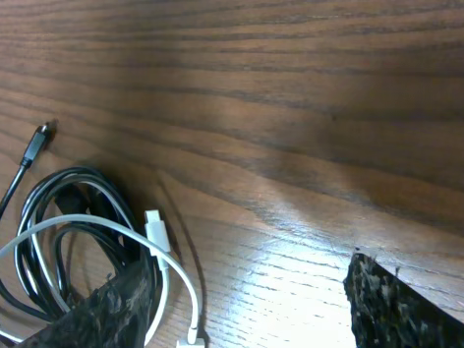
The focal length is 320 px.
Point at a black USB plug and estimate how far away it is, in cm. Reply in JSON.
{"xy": [43, 133], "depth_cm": 20.8}
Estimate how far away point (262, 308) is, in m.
0.15
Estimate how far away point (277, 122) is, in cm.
13.9
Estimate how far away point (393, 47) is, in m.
0.12
